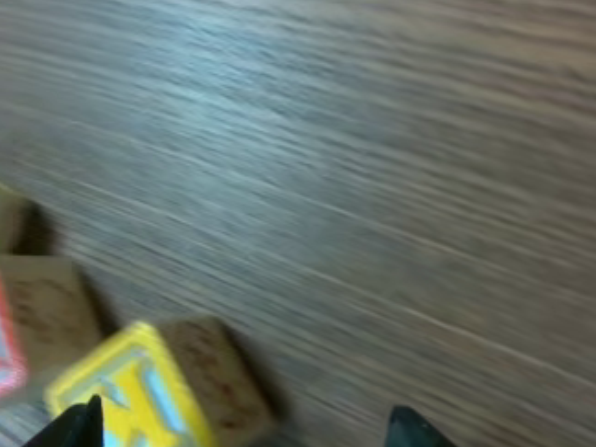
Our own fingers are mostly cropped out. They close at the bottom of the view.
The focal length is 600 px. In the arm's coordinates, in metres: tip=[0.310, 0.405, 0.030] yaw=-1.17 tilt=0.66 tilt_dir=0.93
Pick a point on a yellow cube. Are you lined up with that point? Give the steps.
Yellow cube: pixel (151, 407)
Spot straight below the gripper: (308, 394)
Gap right in the image: about -0.022 m
Gap up in the image: about 0.001 m
Image right, in the arm's axes = (cos(yaw), sin(yaw)) = (cos(-1.17), sin(-1.17)) = (0.390, -0.921)
Image up, in the arm's axes = (-sin(yaw), cos(yaw)) = (0.921, 0.390)
Move = gap right * image right + gap up * image up = -0.022 * (0.390, -0.921) + 0.001 * (0.921, 0.390) = (-0.008, 0.021) m
Target = tip + move = (0.310, 0.405) + (-0.008, 0.021) = (0.302, 0.426) m
Length of the move = sqrt((-0.008)^2 + 0.021^2) = 0.022 m
Lined up (within 0.02 m)? 0.022 >= 0.02, so no
